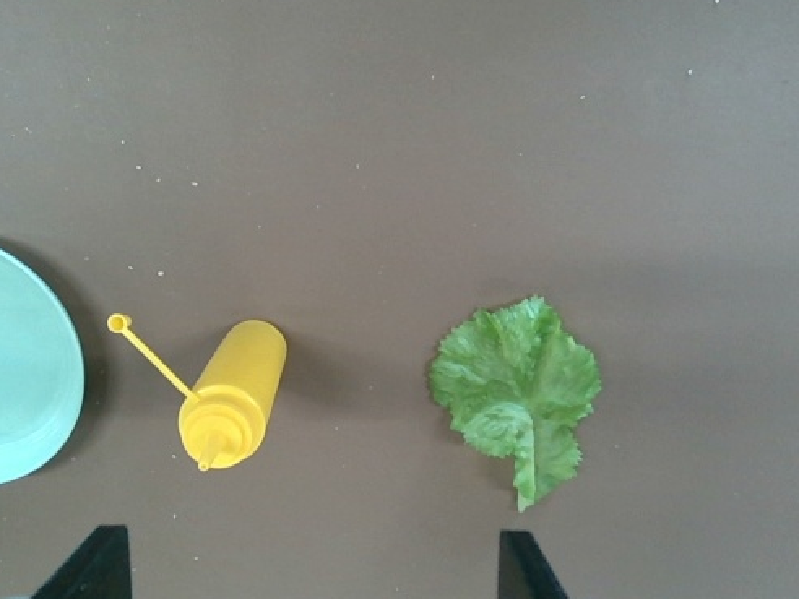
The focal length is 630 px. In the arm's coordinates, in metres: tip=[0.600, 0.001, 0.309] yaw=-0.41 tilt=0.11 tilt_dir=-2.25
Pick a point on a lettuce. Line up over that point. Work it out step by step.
Lettuce: pixel (518, 388)
Going straight down, the gripper lands at: (354, 303)
Offset right in the image ≈ 0.122 m
Offset up in the image ≈ -0.063 m
Image right, in the arm's axes = (cos(yaw), sin(yaw)) = (cos(-0.41), sin(-0.41)) = (0.917, -0.399)
Image up, in the arm's axes = (-sin(yaw), cos(yaw)) = (0.399, 0.917)
Move = offset right · image right + offset up · image up = 0.122 · (0.917, -0.399) + (-0.063) · (0.399, 0.917) = (0.087, -0.106) m
Target = tip + move = (0.600, 0.001) + (0.087, -0.106) = (0.687, -0.105) m
Distance to move = √(0.087² + (-0.106)²) = 0.137 m
Lined up already (within 0.02 m)? 0.137 ≥ 0.02, so no
